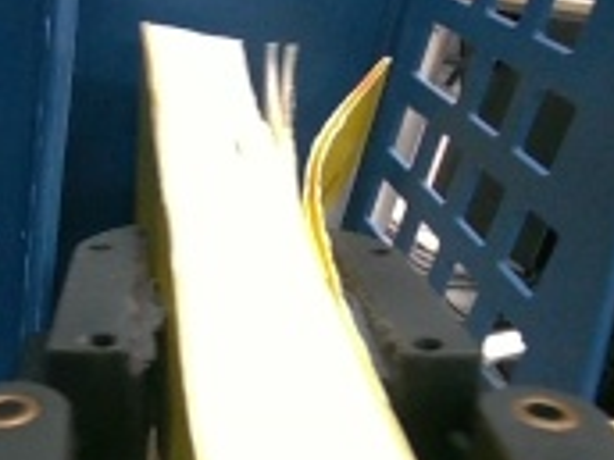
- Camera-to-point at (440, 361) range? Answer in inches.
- 3.4 inches
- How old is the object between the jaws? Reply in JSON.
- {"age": null, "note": "can't be told from the photo"}
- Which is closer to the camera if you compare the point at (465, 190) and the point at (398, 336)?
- the point at (398, 336)
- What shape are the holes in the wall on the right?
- The holes are roughly rectangular.
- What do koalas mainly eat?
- Koalas mainly eat eucalyptus leaves.
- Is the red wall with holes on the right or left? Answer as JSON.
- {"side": "right", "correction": "the wall with holes is blue, not red"}
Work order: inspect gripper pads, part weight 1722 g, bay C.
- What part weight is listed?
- The listed part weight is 1722 g.
